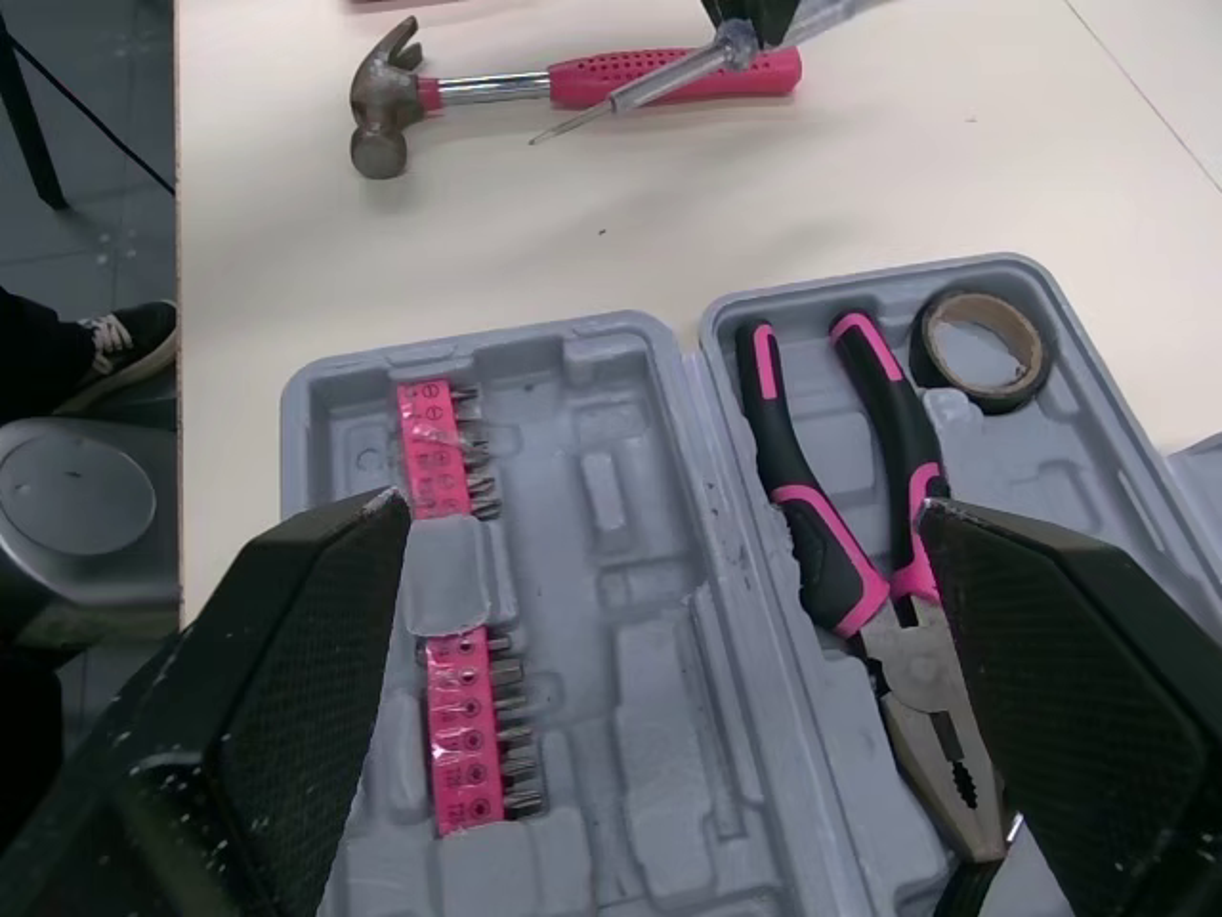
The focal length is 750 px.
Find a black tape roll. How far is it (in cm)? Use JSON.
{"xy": [982, 310], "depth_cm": 23.9}
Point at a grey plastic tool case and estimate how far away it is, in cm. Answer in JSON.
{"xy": [718, 765], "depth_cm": 17.7}
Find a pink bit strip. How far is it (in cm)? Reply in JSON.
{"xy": [871, 600], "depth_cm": 18.9}
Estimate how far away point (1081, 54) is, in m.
0.317
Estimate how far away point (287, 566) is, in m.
0.069
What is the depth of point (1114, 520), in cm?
21.1
